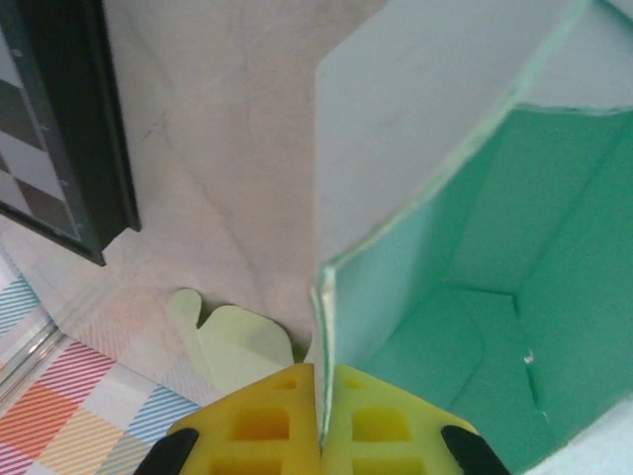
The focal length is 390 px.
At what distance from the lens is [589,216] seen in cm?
14.9

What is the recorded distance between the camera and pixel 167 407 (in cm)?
66.3

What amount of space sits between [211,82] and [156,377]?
542 millimetres

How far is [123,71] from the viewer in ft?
0.681

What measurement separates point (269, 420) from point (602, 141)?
0.151 metres

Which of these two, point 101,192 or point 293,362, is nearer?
point 101,192

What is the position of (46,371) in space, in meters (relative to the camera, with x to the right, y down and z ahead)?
(-0.452, 0.226, 0.656)

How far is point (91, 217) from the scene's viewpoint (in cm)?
25.1

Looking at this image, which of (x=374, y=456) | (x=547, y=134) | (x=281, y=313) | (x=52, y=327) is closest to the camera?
(x=374, y=456)

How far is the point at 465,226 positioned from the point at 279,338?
198 millimetres

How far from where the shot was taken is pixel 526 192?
0.538 feet

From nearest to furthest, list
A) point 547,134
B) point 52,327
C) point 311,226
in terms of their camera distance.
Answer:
1. point 547,134
2. point 311,226
3. point 52,327

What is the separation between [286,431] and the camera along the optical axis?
7.1 cm

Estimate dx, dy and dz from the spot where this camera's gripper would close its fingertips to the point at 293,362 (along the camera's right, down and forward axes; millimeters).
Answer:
(-17, 70, 238)

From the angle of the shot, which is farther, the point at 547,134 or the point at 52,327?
the point at 52,327

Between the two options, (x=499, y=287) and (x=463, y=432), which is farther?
(x=499, y=287)

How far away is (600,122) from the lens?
0.138 meters

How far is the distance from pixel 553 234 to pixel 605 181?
0.034 meters

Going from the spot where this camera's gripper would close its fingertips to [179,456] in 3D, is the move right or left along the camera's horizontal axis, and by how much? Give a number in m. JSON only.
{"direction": "left", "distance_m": 0.021}

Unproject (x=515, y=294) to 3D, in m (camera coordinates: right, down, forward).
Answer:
(0.104, 0.028, 0.198)

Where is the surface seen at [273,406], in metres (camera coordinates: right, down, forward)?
(-0.007, 0.031, 0.071)

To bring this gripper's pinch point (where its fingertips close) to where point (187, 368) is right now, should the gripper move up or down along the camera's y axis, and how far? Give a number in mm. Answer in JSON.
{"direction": "down", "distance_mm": 136}

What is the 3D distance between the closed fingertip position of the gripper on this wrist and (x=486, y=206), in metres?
0.123

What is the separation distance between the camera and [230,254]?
0.940 ft

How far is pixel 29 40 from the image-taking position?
0.529 ft

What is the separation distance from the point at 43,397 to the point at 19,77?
64.0cm

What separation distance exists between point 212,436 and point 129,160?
23.8 centimetres
